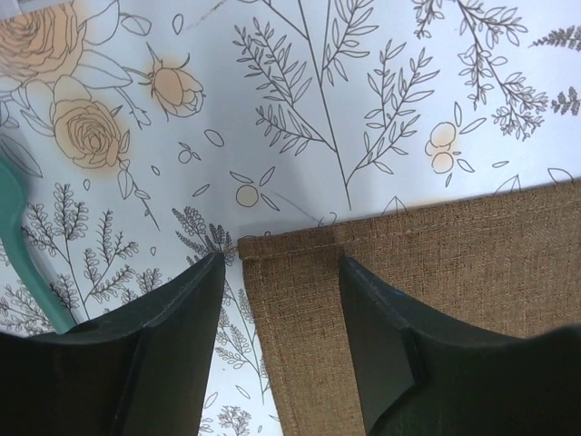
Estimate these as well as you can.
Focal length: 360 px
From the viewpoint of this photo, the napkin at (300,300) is 16.0 centimetres away.
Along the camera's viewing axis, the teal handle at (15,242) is 14.9 centimetres out.
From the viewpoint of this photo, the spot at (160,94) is 12.9 centimetres away.
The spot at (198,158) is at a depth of 13.8 centimetres.
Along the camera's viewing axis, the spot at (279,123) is 13.1 centimetres out.
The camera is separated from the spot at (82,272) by 16.0 centimetres.
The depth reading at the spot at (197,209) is 14.6 centimetres.
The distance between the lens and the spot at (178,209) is 14.6 centimetres.
